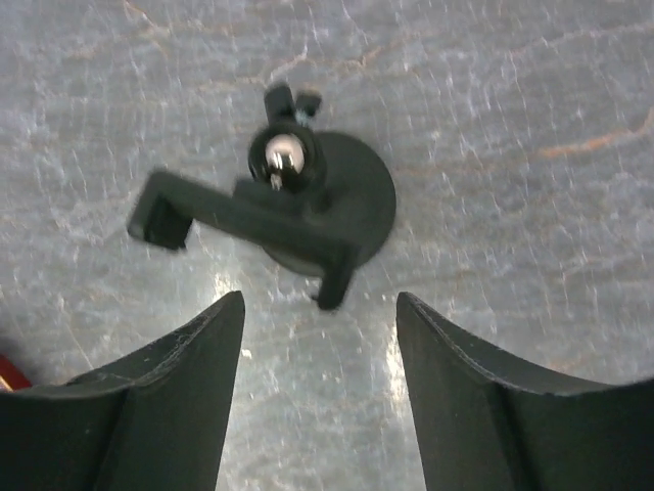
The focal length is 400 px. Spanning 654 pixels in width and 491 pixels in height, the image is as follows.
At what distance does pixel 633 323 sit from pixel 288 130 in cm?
30.6

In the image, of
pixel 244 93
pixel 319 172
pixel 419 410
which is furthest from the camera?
pixel 244 93

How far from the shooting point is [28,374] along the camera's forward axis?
329 millimetres

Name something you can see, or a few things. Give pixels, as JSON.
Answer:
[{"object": "stand", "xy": [306, 205]}]

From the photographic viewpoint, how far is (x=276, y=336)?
0.315 meters

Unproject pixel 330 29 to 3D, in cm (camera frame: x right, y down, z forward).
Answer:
(0.4, -17.3, 31.7)

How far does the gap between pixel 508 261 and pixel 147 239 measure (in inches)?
10.45

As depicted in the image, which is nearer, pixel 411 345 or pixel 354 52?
pixel 411 345

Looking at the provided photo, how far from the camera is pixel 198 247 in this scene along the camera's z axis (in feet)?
1.052

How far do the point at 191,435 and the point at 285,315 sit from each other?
223 millimetres

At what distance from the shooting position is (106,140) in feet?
1.076

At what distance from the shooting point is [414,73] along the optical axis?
0.311 metres

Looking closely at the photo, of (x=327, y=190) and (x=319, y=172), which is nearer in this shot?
(x=319, y=172)

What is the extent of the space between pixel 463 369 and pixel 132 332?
308 mm

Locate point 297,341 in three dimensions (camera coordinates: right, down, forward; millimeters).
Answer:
(-21, 74, 314)

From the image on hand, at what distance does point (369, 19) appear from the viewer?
315mm

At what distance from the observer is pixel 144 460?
0.069m

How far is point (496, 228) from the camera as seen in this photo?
0.305 metres
